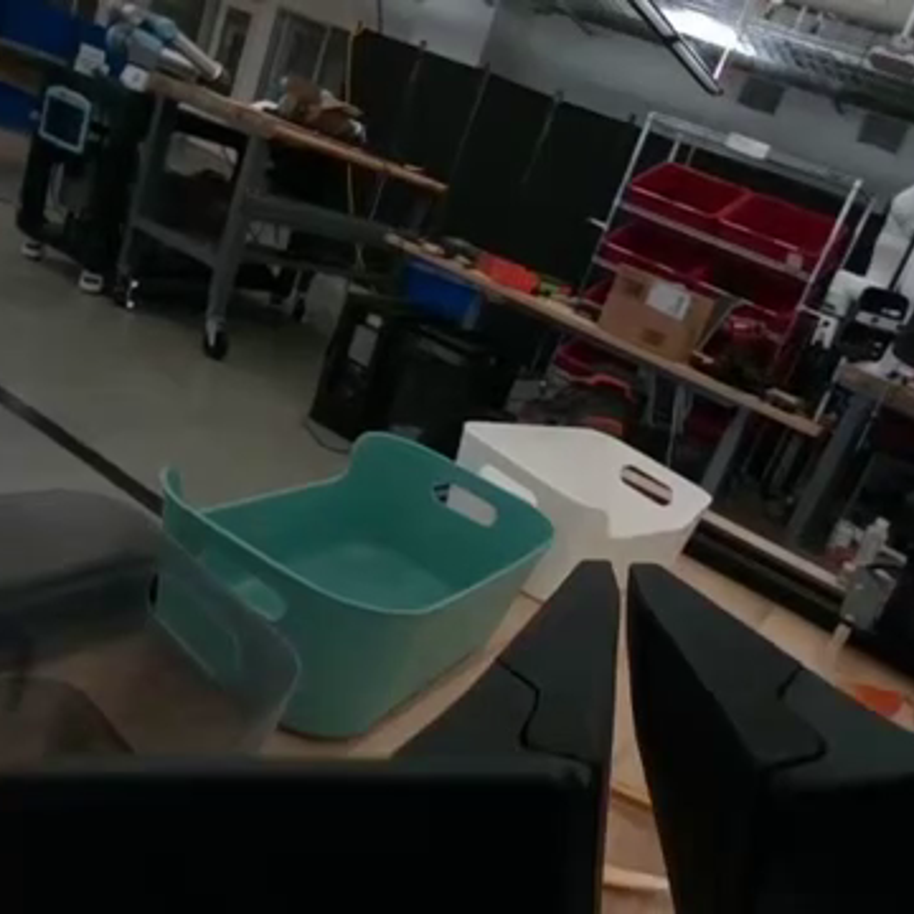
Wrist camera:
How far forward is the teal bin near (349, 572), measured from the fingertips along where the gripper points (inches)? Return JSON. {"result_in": 13.9}
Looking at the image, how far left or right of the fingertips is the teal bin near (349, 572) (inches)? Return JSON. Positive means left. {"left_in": 5.4}
